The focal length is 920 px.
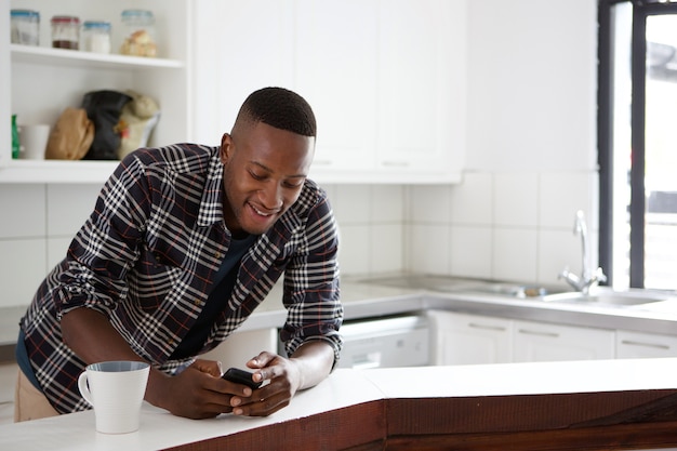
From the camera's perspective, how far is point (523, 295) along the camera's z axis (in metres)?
3.53

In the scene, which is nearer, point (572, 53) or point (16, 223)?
point (16, 223)

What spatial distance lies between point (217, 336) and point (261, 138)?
20.0 inches

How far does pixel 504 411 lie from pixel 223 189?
0.63 m

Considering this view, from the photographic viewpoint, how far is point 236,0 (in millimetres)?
3158

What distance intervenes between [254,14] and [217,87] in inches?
12.3

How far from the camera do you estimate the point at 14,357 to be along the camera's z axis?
2.48 meters

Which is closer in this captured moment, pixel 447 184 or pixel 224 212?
pixel 224 212

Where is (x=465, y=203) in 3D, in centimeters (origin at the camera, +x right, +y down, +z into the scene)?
(56, -10, 405)

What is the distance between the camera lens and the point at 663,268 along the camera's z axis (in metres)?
3.52

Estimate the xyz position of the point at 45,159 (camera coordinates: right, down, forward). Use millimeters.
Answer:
(-941, -212, 2951)

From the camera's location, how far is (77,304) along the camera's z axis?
1.52 m

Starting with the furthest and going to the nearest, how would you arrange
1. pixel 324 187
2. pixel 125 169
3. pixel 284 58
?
pixel 324 187, pixel 284 58, pixel 125 169

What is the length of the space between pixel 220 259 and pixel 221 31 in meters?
1.61

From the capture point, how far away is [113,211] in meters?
1.56

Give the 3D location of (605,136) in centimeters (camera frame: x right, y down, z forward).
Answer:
(105, -35, 361)

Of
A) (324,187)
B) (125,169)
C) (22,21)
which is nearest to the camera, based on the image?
(125,169)

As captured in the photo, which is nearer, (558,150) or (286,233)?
(286,233)

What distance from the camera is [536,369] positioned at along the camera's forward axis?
163cm

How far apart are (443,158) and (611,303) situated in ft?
3.07

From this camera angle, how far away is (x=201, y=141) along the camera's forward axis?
307cm

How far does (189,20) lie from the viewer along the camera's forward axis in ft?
10.00

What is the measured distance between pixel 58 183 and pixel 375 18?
1392 millimetres
